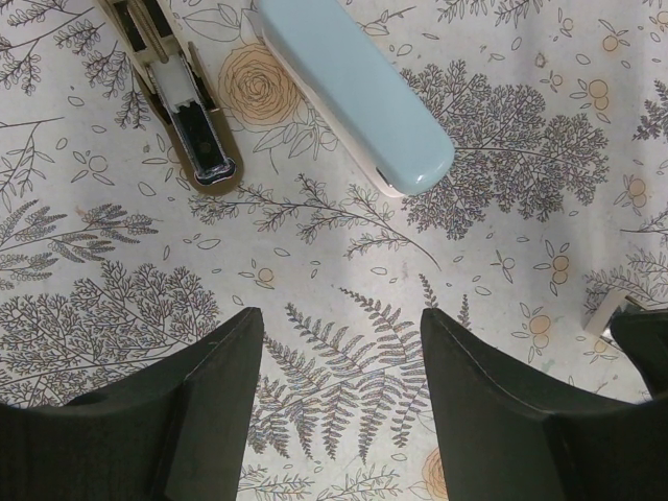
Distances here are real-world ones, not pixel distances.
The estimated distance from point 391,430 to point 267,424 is 7 cm.
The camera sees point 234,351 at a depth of 11 cm.
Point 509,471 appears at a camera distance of 7 cm.
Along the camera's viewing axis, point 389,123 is 18 cm out.
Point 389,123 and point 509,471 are 14 cm apart.
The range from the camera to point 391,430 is 25 cm.
